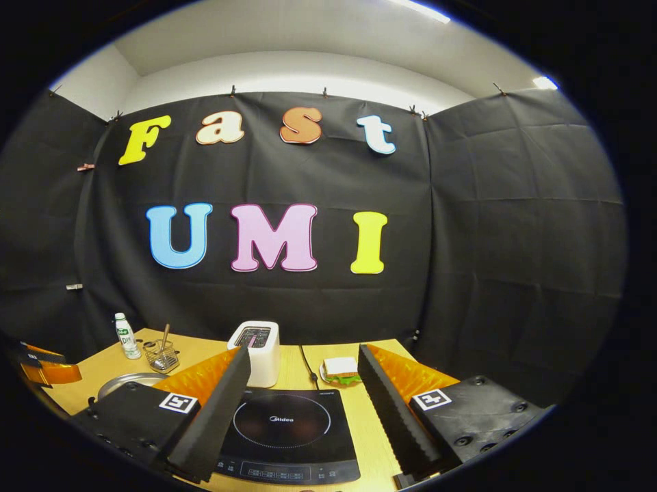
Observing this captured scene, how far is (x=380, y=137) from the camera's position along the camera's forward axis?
1.115 metres

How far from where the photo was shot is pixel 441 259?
1081mm

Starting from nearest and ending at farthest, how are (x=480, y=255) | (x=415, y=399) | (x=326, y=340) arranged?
(x=415, y=399), (x=480, y=255), (x=326, y=340)

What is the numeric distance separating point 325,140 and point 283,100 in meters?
0.389

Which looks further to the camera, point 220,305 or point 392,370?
point 220,305

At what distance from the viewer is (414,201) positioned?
1.133m

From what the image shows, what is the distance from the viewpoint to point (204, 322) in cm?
89.5

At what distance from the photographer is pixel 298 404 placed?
1.289 feet

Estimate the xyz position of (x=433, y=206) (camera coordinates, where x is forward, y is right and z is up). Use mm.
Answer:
(1157, 607, 259)

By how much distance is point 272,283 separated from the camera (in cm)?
97.1

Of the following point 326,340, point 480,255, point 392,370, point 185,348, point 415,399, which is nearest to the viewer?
point 415,399

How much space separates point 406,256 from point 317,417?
944mm

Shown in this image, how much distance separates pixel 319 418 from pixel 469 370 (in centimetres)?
86.9

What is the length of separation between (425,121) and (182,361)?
1.953 metres

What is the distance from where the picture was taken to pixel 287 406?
38.4 centimetres

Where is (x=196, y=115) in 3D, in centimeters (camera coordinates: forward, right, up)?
(85.1, -69.6, 83.2)

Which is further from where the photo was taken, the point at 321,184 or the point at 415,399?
the point at 321,184

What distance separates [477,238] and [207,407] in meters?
1.140

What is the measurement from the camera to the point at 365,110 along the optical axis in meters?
1.123

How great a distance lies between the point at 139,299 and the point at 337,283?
1.006 m

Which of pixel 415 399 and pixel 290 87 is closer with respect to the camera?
pixel 415 399

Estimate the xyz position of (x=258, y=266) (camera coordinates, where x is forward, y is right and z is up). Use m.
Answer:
(0.958, -0.312, -0.102)

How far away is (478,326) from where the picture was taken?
2.612ft
